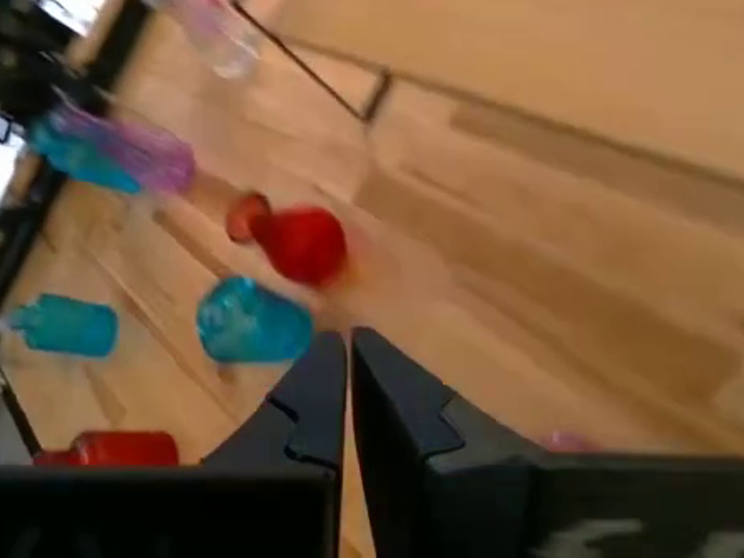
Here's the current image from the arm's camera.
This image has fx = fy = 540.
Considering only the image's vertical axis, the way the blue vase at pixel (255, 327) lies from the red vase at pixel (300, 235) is down.
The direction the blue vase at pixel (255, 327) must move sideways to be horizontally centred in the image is right.
